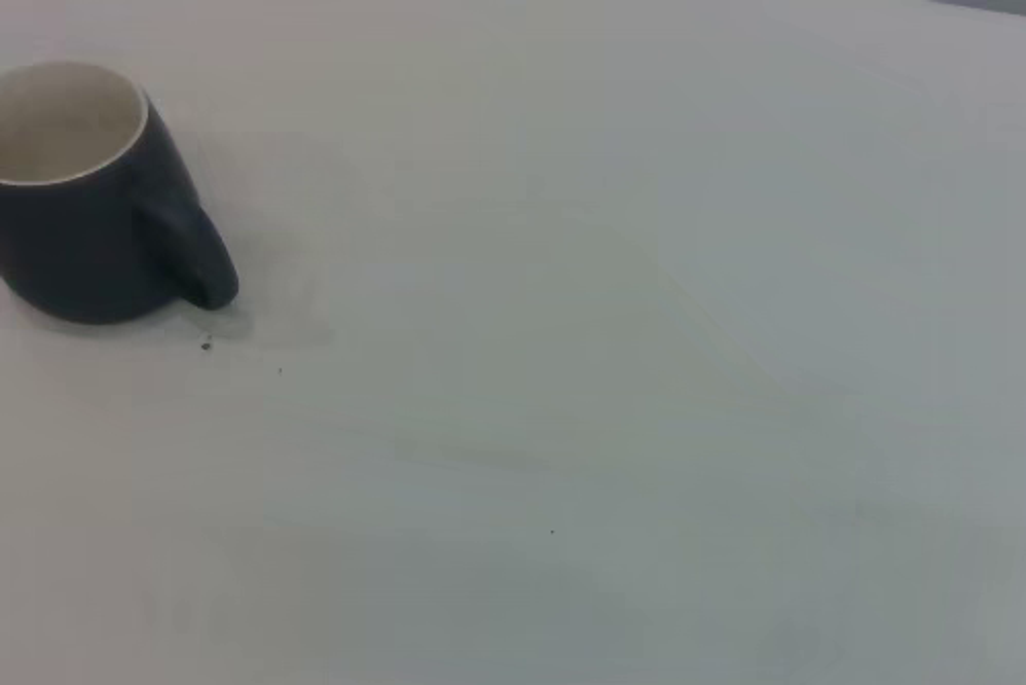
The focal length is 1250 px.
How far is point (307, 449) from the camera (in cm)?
55.2
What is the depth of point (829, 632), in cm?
52.0
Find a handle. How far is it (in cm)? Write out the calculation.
Pixel: (186, 245)
Edge pixels: (156, 190), (215, 307)
Apparent size = √((215 − 156)² + (307 − 190)²) = 131 px
Actual size ≈ 5.9 cm
Depth = focal length × actual size / apparent size = 1250 × 5.9 / 131 = 56.3 cm
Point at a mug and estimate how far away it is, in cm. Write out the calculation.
Pixel: (107, 231)
Edge pixels: (119, 75), (119, 319)
Apparent size = 319 − 75 = 244 px
Actual size ≈ 10.6 cm
Depth = focal length × actual size / apparent size = 1250 × 10.6 / 244 = 54.3 cm
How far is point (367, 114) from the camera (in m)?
0.662
